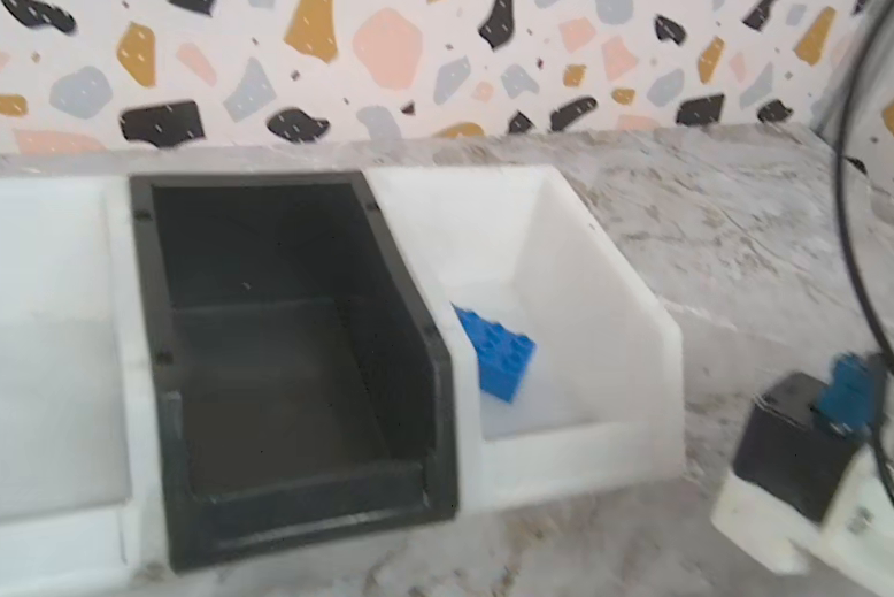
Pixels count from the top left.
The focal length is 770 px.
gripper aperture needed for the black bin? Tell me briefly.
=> Looks like 11.8 cm.
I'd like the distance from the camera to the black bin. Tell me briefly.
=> Close to 42.0 cm.
